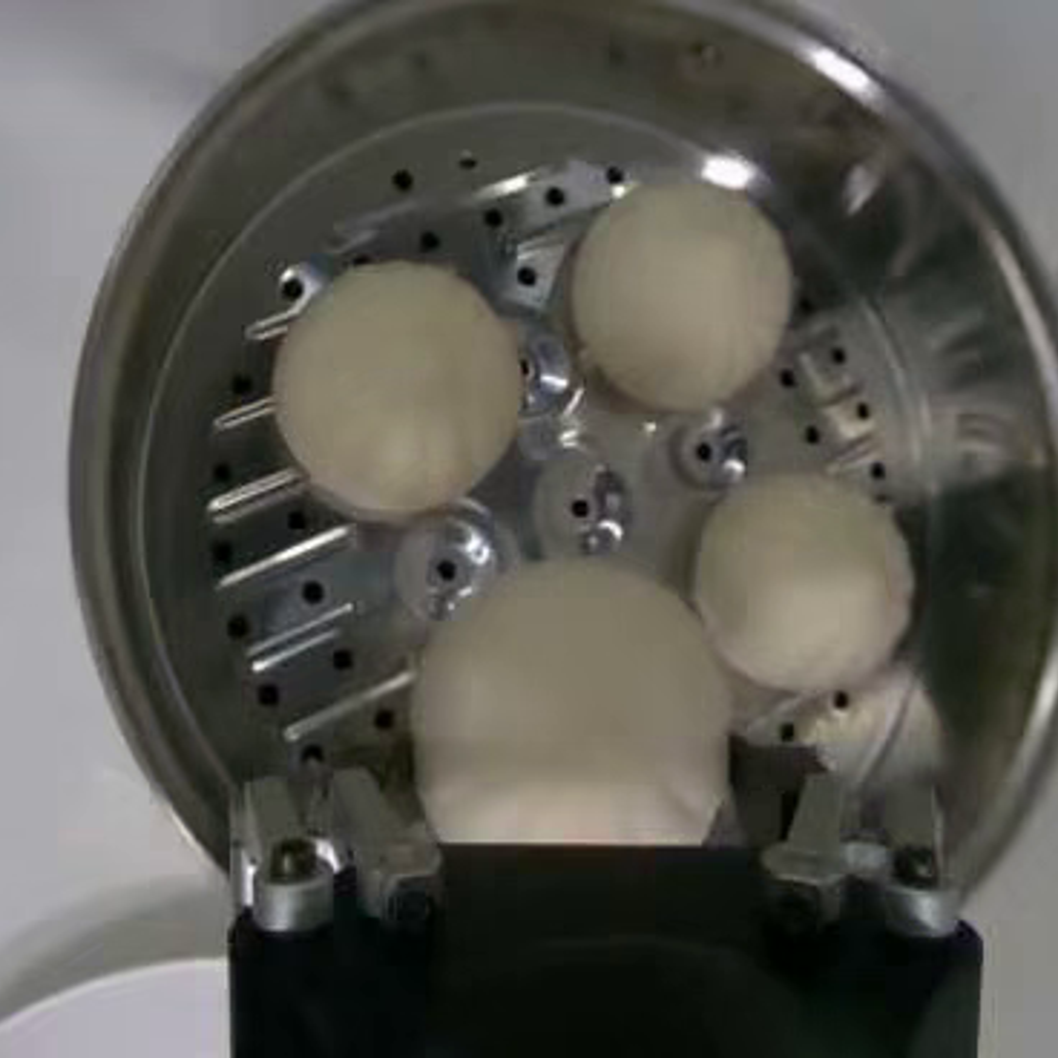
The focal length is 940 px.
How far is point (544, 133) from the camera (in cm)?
32.8
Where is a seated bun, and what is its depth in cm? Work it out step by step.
Location: (803, 579)
Opposite edges: (693, 574), (913, 594)
Apparent size = sqrt((913 - 693)^2 + (594 - 574)^2) = 221 px
Real size: about 6.9 cm
Depth = focal length * real size / apparent size = 940 * 6.9 / 221 = 29.3 cm
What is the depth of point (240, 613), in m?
0.289
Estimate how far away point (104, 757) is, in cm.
40.9
